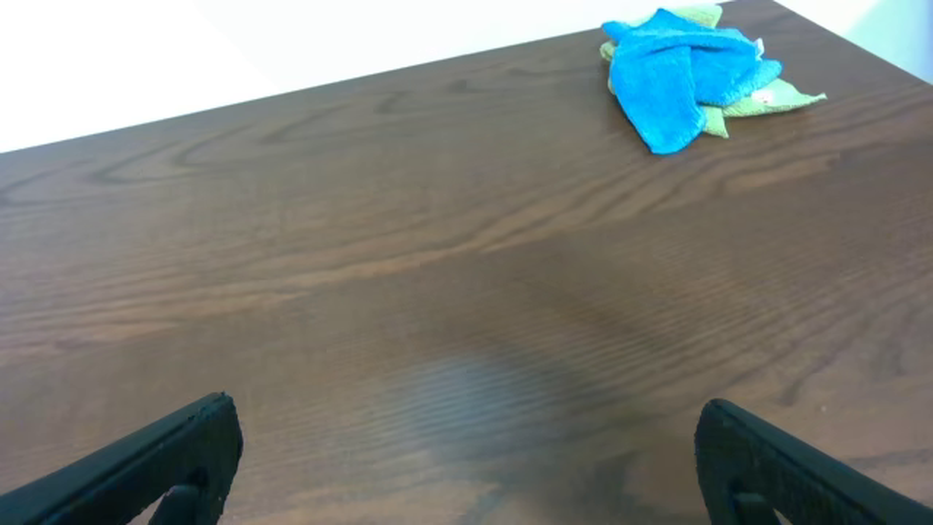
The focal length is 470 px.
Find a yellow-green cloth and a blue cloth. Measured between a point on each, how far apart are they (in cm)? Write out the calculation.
Yellow-green cloth: pixel (776, 99), depth ≈ 47.5 cm
Blue cloth: pixel (685, 64), depth ≈ 45.7 cm
Difference in the image plane ≈ 10.4 cm
Depth difference = 47.5 - 45.7 = 1.8 cm
Distance = √(difference in the image plane² + depth difference²) = √(10.4² + 1.8²) = 10.6 cm
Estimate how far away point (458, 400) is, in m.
0.31
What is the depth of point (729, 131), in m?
0.46
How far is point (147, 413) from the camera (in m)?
0.33
